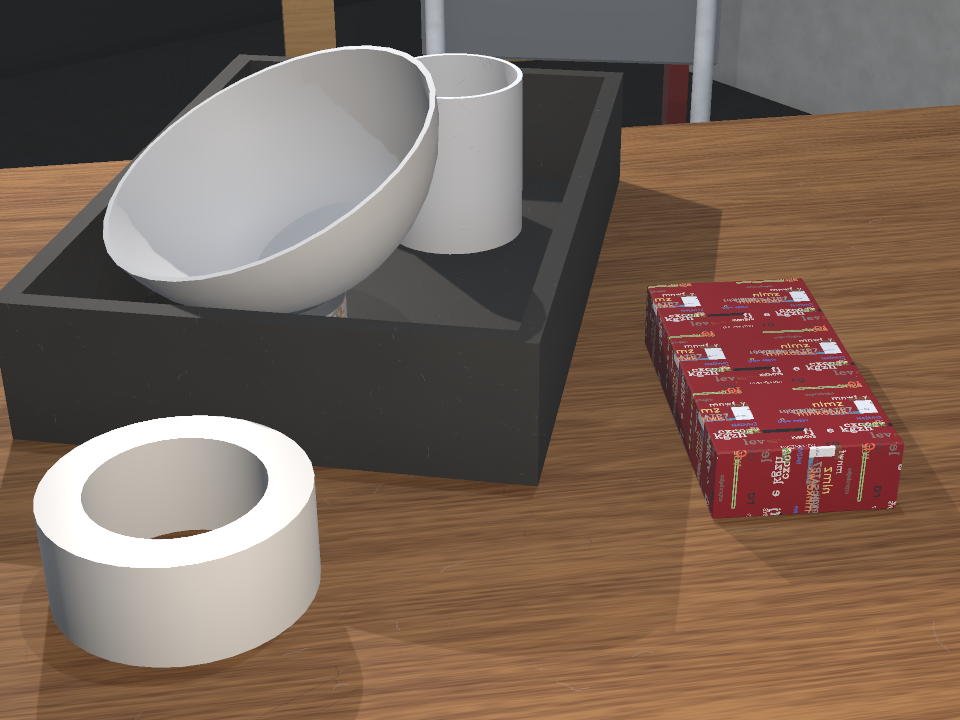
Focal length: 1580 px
| distance between the spot at pixel x=575, y=87 and the bowl seen at x=281, y=183 | 0.245 m |
| the bowl seen at x=281, y=183 z distance from camera | 0.867 m |
| depth at the spot at pixel x=258, y=389 | 0.733 m |
